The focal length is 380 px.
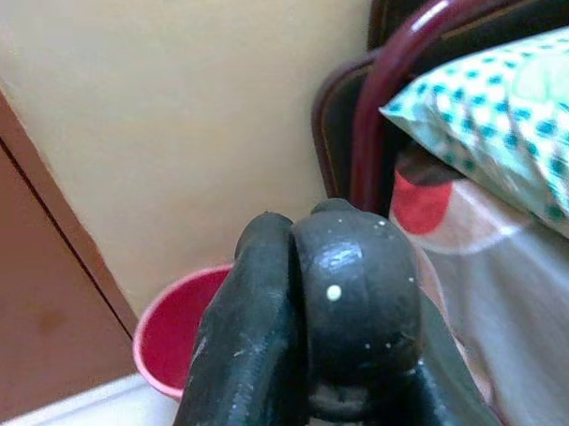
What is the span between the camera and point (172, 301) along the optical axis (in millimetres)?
717

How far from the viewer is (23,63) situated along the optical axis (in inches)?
18.27

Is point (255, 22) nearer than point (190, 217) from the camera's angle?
Yes

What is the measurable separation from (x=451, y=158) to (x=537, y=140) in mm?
111

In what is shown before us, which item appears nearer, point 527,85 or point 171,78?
point 527,85

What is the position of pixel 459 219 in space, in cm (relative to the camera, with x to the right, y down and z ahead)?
(20.5, 0.7, 44.3)

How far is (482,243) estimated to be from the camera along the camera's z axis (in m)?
0.418

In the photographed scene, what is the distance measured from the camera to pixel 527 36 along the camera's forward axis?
1.727ft

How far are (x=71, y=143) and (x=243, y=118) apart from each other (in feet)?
0.816

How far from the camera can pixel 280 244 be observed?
2.82 inches

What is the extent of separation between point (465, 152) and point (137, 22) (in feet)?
1.403

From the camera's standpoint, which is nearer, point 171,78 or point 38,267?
point 171,78

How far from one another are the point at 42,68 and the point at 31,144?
0.108 meters

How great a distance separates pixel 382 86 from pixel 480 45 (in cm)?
15.1

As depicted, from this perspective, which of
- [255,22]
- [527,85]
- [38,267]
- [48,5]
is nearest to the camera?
[527,85]

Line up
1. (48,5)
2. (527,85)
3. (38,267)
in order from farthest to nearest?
(38,267) > (48,5) > (527,85)

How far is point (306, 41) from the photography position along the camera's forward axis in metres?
0.547

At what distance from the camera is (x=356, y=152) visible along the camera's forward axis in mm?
565

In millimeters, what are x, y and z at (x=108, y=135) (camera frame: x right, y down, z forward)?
(-254, -112, 543)

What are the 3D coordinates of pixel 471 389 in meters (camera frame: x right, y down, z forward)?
(0.031, 0.030, 0.064)

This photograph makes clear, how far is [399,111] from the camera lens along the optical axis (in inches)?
18.75

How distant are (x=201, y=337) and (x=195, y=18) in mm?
517

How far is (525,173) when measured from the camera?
353mm
